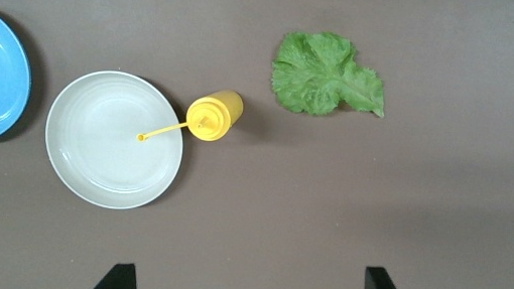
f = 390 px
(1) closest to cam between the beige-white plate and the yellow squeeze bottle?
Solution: yellow squeeze bottle
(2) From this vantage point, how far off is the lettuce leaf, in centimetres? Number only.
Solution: 53.1
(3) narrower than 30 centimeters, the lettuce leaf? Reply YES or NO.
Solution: YES
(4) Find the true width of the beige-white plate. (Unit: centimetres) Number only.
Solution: 19.5
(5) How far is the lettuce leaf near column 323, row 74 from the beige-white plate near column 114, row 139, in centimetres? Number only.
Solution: 31.4
